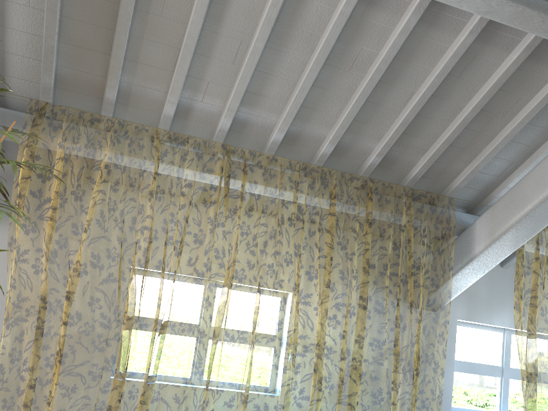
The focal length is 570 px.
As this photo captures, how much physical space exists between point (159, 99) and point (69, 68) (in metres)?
0.65

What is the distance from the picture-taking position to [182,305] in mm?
9726

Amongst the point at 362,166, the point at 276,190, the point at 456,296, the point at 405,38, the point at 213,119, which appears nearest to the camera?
the point at 405,38

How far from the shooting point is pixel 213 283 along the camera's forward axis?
9.96 metres

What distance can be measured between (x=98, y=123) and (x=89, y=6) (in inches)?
279

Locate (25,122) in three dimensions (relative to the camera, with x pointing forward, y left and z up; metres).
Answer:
(10.07, 4.40, 1.47)

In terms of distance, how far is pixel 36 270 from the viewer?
9.75 metres

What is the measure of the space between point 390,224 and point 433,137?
5859 mm

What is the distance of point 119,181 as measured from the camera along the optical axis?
10.4 metres

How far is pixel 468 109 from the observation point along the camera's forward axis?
4.29 metres

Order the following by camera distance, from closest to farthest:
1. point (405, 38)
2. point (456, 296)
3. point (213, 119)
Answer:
point (405, 38)
point (213, 119)
point (456, 296)

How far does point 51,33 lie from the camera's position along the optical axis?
364 cm

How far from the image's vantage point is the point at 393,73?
4.06 meters

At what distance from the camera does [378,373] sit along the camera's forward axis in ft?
31.7

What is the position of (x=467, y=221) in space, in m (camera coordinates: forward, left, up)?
(5.21, -1.76, -0.15)

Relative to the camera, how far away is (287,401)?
12870mm

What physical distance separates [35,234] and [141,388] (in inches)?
150

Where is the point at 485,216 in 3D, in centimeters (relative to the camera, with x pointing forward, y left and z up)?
(490, -180, -9)

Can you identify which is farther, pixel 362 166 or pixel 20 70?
pixel 362 166

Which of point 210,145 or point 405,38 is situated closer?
point 405,38

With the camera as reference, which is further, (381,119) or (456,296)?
(456,296)

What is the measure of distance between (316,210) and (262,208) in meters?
0.97

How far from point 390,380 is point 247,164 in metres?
4.47
